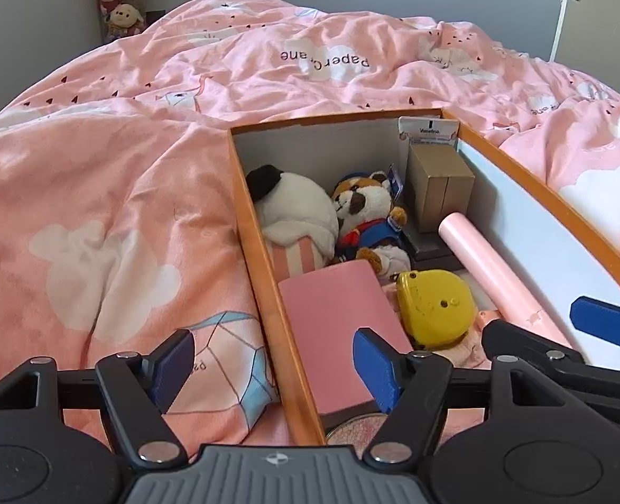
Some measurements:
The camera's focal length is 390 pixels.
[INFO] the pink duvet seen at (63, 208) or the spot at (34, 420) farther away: the pink duvet seen at (63, 208)
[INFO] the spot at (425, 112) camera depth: 36.5 cm
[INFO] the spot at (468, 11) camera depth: 171.2 cm
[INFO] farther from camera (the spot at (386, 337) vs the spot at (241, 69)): the spot at (241, 69)
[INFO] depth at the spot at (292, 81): 61.6 cm
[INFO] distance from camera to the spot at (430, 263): 33.7 cm
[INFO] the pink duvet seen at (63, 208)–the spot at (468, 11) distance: 216.7 cm
